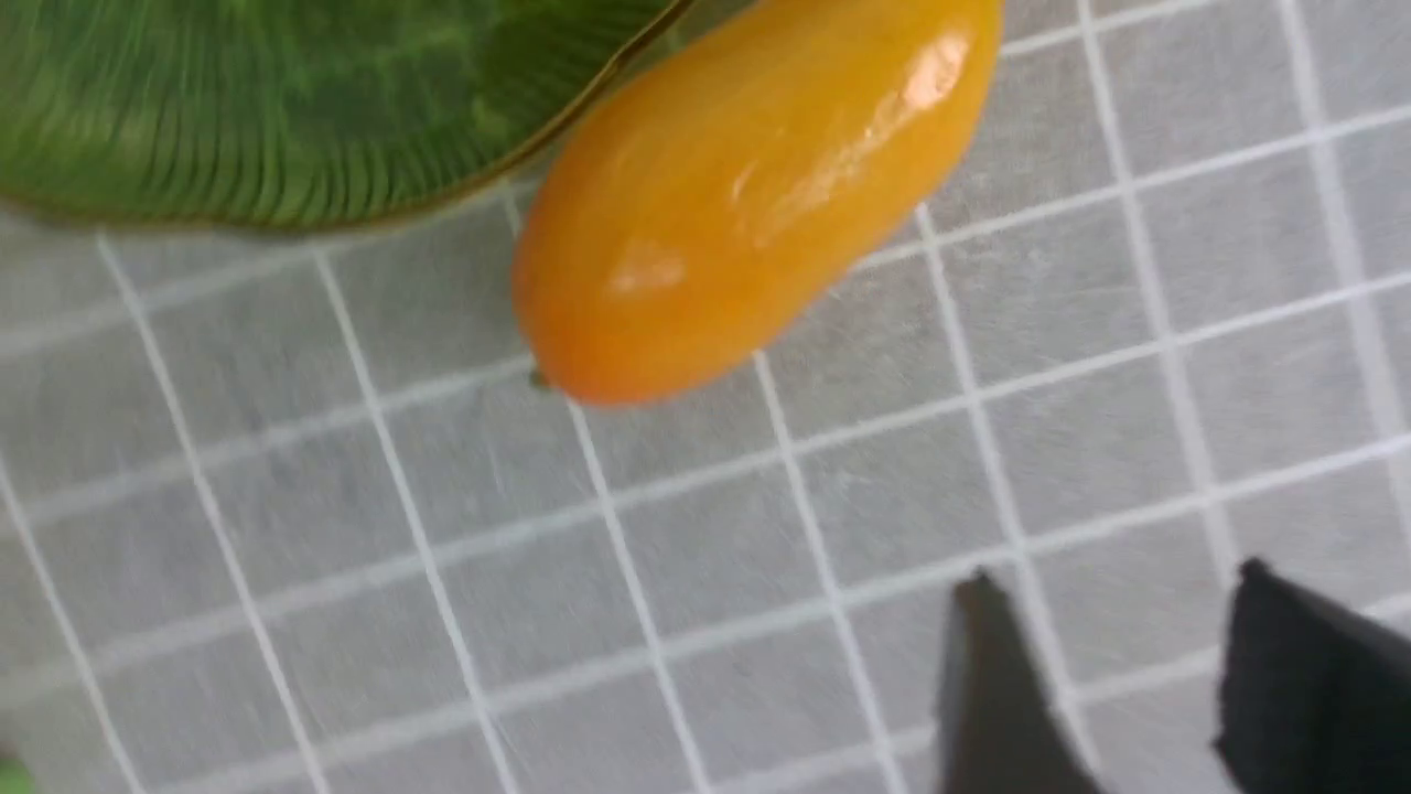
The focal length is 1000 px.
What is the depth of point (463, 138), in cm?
22.4
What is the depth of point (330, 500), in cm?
25.6
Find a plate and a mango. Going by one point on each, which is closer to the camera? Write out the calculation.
Plate: pixel (276, 133), depth ≈ 23.8 cm
Mango: pixel (751, 199), depth ≈ 18.4 cm
Compare the depths: 18.4 < 23.8
Answer: mango
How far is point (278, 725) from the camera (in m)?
0.27
